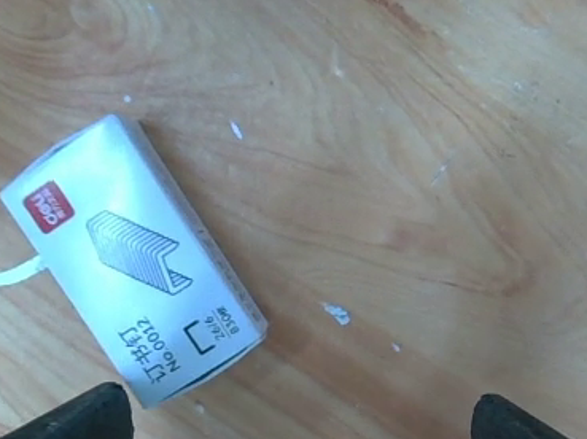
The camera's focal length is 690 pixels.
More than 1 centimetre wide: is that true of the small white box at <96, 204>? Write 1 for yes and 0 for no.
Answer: 1
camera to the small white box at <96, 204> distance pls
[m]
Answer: It's about 0.137 metres away.
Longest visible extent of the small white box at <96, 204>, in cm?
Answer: Probably 5.6 centimetres.
